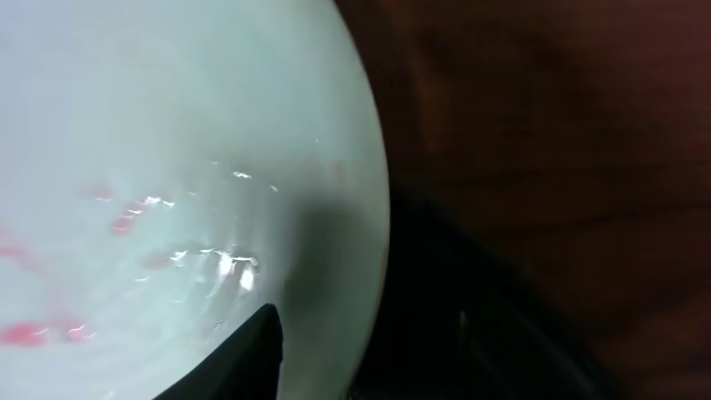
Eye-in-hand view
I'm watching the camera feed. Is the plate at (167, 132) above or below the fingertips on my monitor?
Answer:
The plate at (167, 132) appears above the fingertips in the frame.
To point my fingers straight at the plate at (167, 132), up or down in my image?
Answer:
Go up.
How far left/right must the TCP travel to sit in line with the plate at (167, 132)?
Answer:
5.9 cm to the left.
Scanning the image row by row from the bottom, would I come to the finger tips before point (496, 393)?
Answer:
No.
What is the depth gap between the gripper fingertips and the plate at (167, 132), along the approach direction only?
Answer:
The plate at (167, 132): 4.0 cm.
